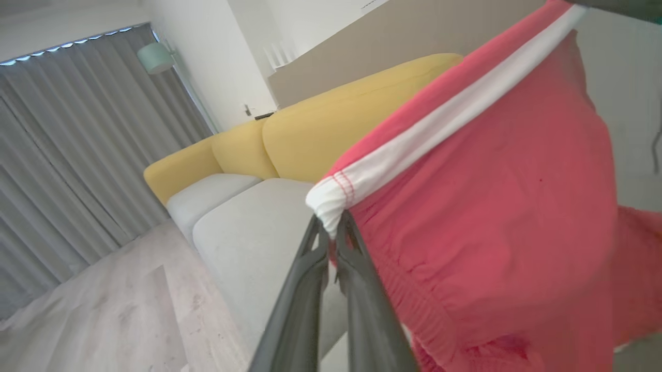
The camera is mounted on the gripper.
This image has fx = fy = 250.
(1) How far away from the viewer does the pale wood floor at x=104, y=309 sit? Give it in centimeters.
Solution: About 159.2 cm.
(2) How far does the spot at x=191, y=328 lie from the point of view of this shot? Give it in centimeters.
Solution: About 112.1 cm.
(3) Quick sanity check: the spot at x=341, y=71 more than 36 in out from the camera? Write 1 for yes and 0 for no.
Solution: 1
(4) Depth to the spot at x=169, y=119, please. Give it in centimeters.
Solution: About 293.6 cm.
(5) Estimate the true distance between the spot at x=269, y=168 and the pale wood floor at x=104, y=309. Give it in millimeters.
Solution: About 1437 mm.
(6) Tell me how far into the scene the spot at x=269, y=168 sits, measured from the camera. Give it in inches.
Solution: About 63.5 in.
